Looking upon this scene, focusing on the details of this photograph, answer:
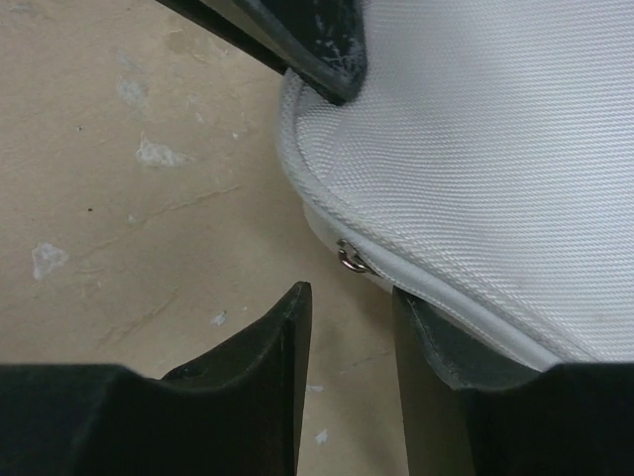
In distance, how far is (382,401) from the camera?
0.196 m

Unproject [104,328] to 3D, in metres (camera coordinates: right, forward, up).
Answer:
(-0.097, 0.206, -0.042)

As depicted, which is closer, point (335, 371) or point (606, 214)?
point (606, 214)

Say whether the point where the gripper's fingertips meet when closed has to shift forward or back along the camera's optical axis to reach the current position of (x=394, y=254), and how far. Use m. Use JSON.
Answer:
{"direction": "back", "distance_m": 0.032}

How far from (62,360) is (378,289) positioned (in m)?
0.148

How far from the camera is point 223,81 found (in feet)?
0.749

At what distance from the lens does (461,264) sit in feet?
0.375

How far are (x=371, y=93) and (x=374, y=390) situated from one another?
0.435 feet

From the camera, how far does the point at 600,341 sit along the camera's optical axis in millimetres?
110

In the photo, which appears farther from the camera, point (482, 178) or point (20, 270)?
point (20, 270)

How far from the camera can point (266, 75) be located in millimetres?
228

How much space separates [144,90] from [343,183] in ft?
0.508

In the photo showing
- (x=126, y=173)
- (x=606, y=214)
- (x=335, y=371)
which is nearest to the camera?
(x=606, y=214)

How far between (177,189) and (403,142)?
0.131 metres

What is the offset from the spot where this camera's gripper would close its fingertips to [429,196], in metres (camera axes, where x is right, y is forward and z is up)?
(0.020, -0.029, 0.029)

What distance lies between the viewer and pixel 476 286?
113mm

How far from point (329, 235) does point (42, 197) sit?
163 mm

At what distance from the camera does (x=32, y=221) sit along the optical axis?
0.710 feet

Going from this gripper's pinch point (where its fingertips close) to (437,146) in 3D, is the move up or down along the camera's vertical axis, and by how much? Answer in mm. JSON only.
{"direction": "up", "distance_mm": 45}

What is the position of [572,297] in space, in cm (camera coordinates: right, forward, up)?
(7.1, 11.3, -1.7)

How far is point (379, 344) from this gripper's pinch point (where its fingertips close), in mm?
63

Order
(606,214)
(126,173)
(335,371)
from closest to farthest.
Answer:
(606,214)
(335,371)
(126,173)

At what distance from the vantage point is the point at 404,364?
11.6cm

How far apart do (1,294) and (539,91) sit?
0.787ft

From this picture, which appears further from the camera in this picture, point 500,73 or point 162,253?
point 162,253

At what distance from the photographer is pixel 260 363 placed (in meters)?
0.080

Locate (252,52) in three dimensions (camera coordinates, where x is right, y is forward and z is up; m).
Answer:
(-0.018, 0.127, 0.054)
